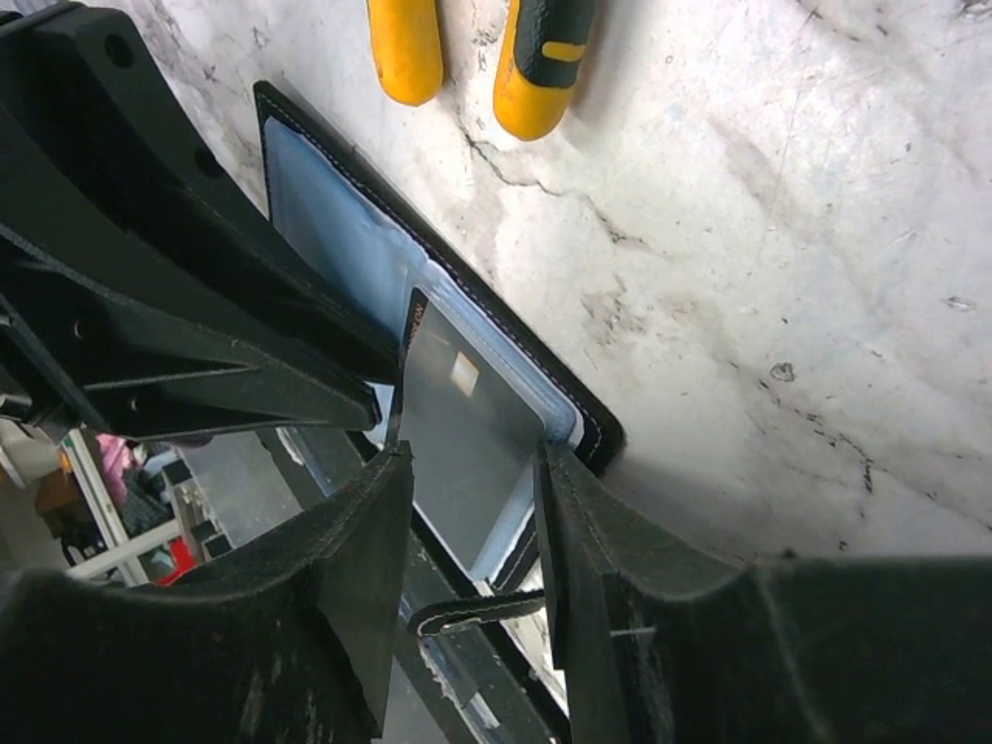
**What is the depth gap between the gripper fingertips and the grey credit card near (473, 428), along the approach direction only?**
1.7 cm

**Side offset from my fingertips to the grey credit card near (473, 428)?**
0.2 cm left

